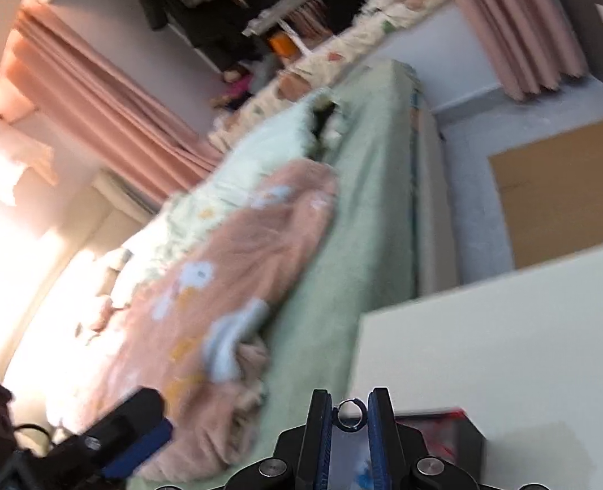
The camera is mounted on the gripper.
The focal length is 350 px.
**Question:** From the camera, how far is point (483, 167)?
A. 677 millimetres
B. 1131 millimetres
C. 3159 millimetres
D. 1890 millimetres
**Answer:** B. 1131 millimetres

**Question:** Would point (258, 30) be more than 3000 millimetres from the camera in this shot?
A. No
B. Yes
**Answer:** A. No

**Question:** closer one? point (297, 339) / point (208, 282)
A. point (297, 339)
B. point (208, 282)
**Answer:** A. point (297, 339)

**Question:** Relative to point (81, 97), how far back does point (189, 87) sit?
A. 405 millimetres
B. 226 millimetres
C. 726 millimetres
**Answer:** A. 405 millimetres

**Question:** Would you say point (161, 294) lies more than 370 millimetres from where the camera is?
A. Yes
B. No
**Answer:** A. Yes

